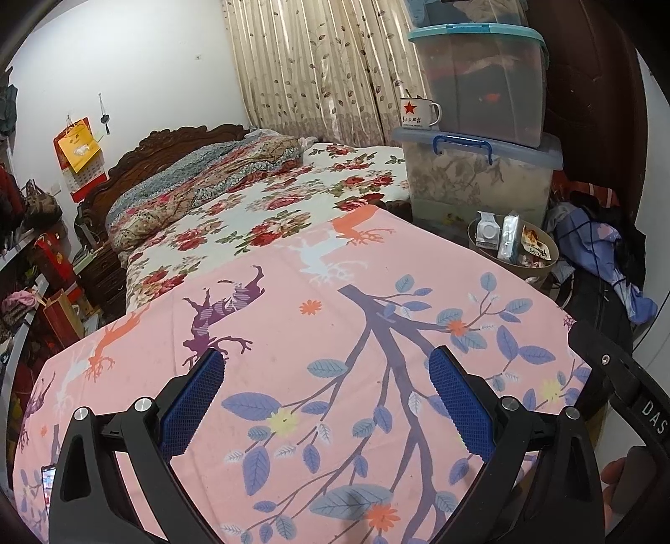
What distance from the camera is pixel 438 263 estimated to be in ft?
1.305

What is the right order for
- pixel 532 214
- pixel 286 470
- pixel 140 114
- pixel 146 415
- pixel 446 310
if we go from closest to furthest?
pixel 146 415
pixel 286 470
pixel 446 310
pixel 532 214
pixel 140 114

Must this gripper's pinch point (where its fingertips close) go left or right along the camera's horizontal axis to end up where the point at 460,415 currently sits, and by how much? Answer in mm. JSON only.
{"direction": "right", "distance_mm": 48}

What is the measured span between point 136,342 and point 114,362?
0.063 m

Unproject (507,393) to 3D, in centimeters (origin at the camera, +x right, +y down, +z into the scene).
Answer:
(19.1, 12.0, 20.5)

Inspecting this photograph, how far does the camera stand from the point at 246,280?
1.555 feet

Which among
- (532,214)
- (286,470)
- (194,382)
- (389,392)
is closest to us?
(194,382)

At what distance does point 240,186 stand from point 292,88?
90.7 centimetres

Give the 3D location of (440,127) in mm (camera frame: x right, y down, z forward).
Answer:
(306, -419, 564)

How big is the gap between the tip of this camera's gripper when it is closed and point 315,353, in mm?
183

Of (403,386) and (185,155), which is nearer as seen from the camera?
(403,386)

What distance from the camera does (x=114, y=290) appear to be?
4.617ft

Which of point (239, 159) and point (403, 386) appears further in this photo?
point (239, 159)

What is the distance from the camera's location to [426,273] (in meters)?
0.385

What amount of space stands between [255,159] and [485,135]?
4.518 feet

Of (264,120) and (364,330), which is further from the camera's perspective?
(264,120)

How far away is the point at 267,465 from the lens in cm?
19.8

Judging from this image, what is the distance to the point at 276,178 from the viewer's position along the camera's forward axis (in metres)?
1.383

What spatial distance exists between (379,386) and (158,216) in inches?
55.43

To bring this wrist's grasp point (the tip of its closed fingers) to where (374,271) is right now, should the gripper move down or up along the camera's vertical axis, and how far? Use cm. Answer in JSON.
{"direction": "up", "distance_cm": 5.0}

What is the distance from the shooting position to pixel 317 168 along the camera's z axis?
1.381 meters

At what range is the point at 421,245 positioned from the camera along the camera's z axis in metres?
0.453

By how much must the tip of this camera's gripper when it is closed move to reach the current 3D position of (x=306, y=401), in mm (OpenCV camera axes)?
(-23, 94, 122)

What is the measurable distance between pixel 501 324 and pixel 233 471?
1.170 ft

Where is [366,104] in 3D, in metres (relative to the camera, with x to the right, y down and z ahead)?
(0.226, -1.042, 1.248)

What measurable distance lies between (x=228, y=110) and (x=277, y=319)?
2509 mm

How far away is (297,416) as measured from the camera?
9.41 inches
